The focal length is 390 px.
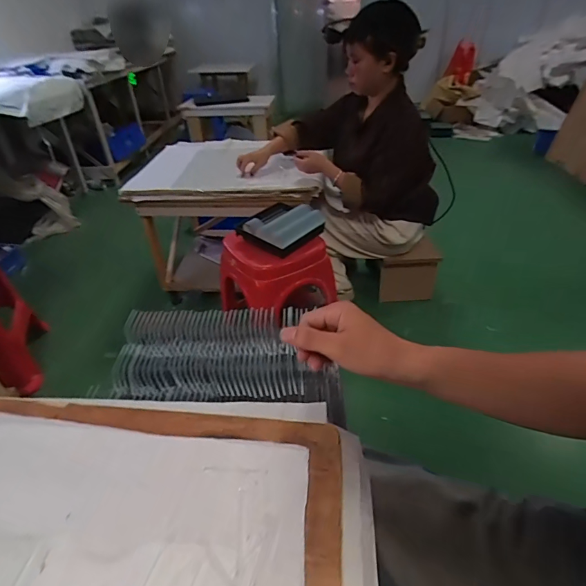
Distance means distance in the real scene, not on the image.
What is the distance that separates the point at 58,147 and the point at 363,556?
2.705 m

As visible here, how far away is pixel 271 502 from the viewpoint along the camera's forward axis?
0.315 metres

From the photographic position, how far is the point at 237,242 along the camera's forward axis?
114.4 centimetres

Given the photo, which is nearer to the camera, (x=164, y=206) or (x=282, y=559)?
(x=282, y=559)

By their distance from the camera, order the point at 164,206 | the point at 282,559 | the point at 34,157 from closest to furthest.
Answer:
the point at 282,559 → the point at 164,206 → the point at 34,157

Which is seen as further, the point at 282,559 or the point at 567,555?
the point at 567,555

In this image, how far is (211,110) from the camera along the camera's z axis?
234.8 centimetres

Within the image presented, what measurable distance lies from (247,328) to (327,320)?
14.38 inches

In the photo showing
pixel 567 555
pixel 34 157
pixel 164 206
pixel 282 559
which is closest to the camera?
pixel 282 559

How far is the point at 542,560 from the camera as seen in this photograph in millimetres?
375

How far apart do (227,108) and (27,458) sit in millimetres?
2336

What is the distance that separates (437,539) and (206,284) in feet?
4.399

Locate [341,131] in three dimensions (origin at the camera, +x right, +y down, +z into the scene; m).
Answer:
(0.150, -0.505, 1.206)

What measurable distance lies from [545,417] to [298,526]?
10.20 inches

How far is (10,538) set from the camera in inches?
11.65

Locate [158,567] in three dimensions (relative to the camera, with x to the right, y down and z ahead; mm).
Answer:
(-97, 198, 278)

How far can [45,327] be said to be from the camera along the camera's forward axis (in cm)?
152.2

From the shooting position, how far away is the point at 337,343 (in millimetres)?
379

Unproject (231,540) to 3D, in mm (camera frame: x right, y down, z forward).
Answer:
(-47, 188, 294)

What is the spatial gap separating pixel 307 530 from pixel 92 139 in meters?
2.594

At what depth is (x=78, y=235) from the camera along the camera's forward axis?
2146 millimetres

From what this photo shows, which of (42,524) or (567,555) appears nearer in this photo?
(42,524)

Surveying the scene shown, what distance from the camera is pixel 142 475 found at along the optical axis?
33.4cm
